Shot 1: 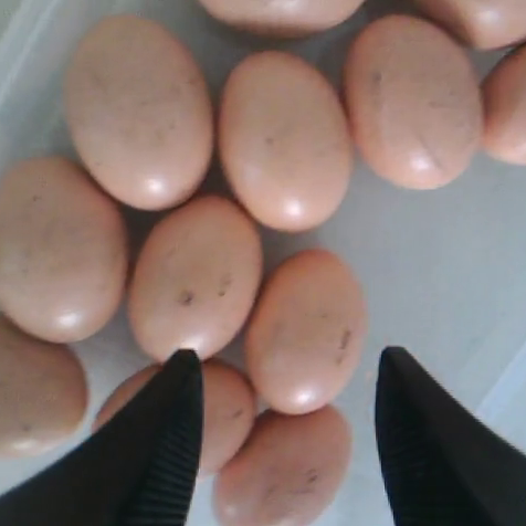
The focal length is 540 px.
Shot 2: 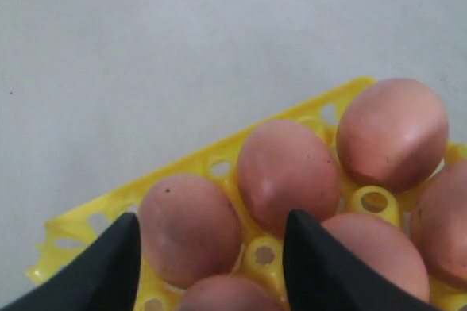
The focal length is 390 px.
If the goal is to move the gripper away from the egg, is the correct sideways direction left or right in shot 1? Right
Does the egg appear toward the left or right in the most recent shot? Right
